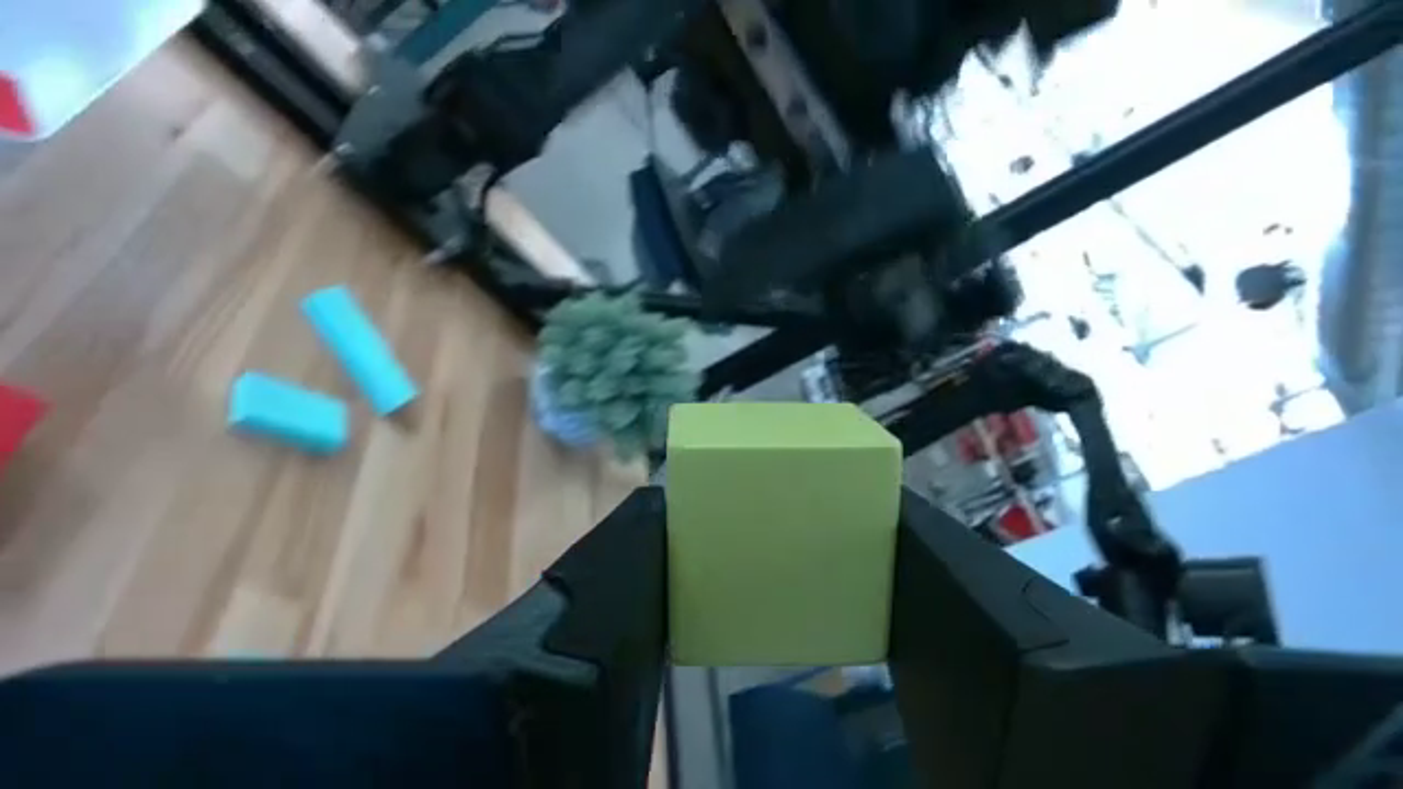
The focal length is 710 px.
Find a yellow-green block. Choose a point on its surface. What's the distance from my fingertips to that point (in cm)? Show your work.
Where the fingertips would meet: pixel (772, 525), depth ≈ 11.0 cm
Yellow-green block: pixel (781, 467), depth ≈ 9.0 cm
Forward = object depth - fingertip depth = 9.0 - 11.0 = -2.0 cm
Right of the fingertips ≈ -0.1 cm
Down from the fingertips ≈ -1.1 cm
Total distance = √(forward² + right² + down²) = √((-2.0)² + (-0.1)² + (-1.1)²) = 2.3 cm
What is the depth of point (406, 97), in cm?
61.9
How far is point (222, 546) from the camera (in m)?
0.341
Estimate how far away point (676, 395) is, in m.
0.597
